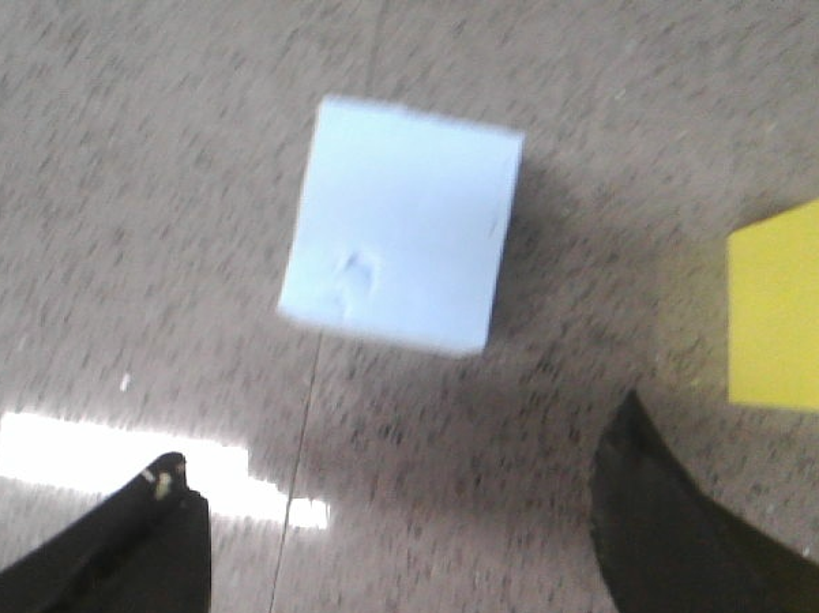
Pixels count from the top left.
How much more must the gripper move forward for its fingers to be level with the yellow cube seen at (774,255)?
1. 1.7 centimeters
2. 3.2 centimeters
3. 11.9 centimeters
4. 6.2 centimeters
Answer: 3. 11.9 centimeters
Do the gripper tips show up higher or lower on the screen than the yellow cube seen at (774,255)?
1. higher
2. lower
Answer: 2. lower
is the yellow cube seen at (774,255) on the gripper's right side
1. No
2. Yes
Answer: 2. Yes
